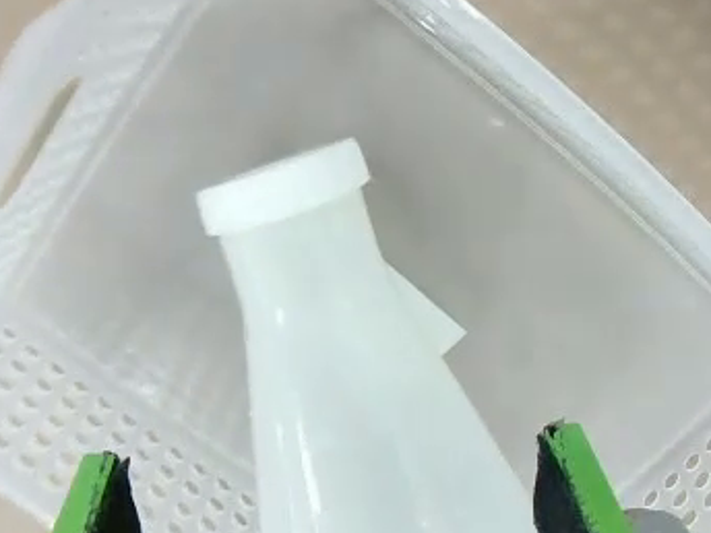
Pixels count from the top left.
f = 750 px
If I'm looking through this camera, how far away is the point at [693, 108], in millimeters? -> 244 mm
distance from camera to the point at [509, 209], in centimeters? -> 26.1 cm
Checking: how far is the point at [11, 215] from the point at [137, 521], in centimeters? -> 13.2 cm
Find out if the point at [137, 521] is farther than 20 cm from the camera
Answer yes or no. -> no
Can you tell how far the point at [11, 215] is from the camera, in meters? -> 0.226 m
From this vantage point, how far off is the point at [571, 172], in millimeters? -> 254 mm
